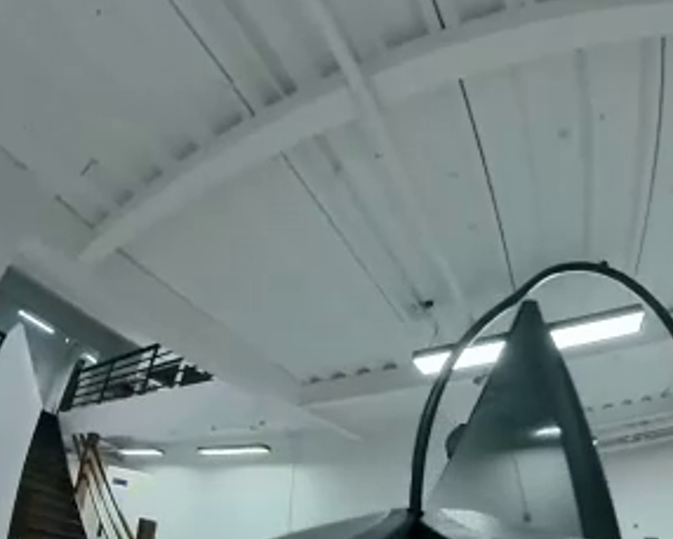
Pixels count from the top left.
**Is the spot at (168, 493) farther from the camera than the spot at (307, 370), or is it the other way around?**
The farther one is the spot at (168, 493).

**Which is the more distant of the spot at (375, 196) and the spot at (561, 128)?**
The spot at (375, 196).

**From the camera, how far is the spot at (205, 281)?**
Roughly 7.0 feet from the viewpoint.

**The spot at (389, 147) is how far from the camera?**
3.7 feet from the camera.

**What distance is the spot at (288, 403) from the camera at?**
9.5 feet, roughly.

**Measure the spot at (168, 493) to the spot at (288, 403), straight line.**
It's about 12.2 feet.

